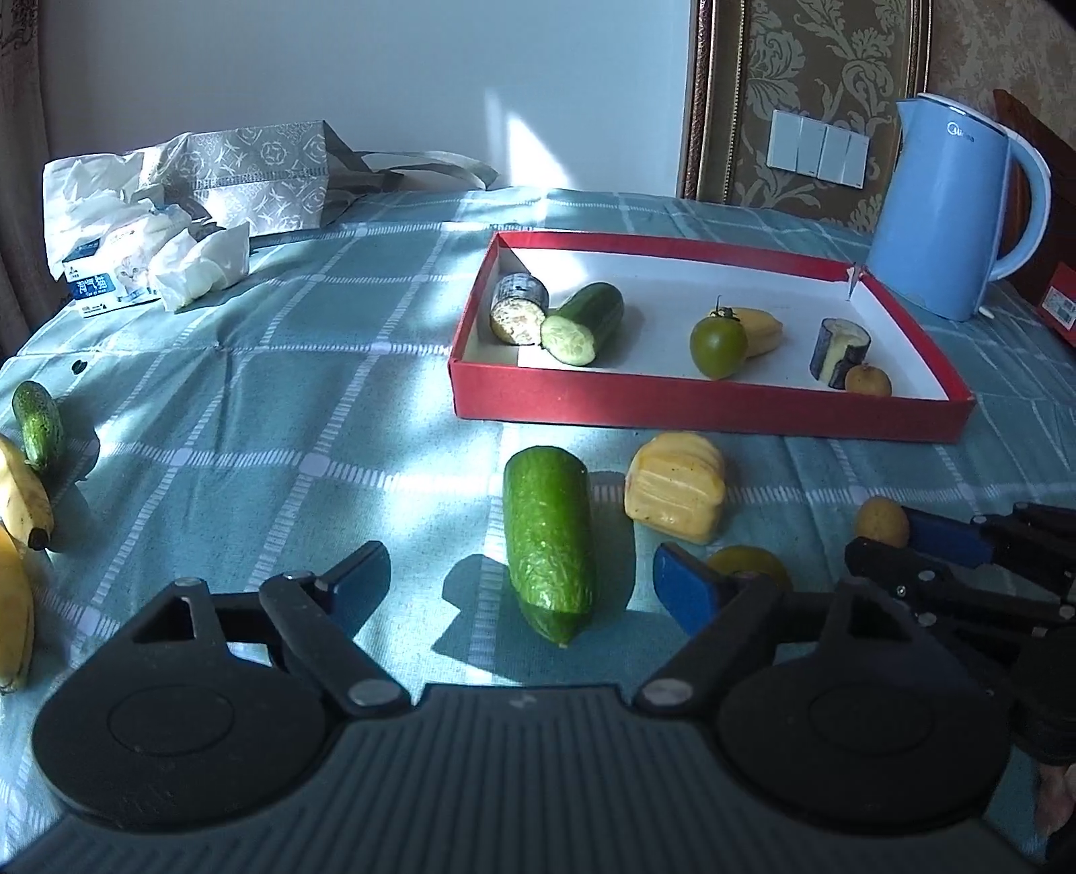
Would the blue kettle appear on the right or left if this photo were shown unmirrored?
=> Right
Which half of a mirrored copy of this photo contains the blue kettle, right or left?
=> Left
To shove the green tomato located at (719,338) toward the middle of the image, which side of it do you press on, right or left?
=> Right
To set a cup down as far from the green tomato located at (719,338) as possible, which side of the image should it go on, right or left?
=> Left
